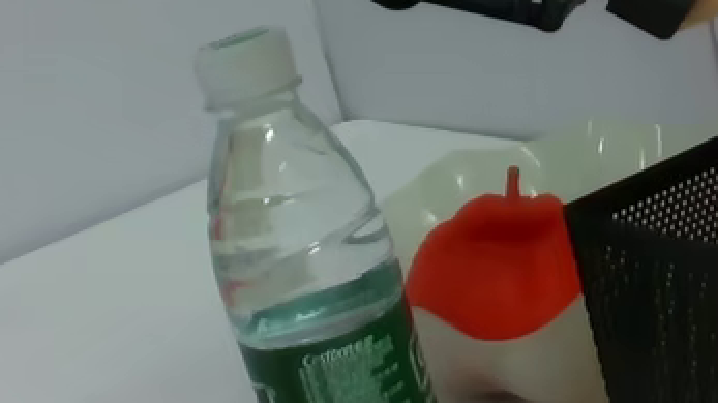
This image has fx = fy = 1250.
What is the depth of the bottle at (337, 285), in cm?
41.2
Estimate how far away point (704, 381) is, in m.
0.337
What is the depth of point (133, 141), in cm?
94.4
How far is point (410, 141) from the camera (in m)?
0.902
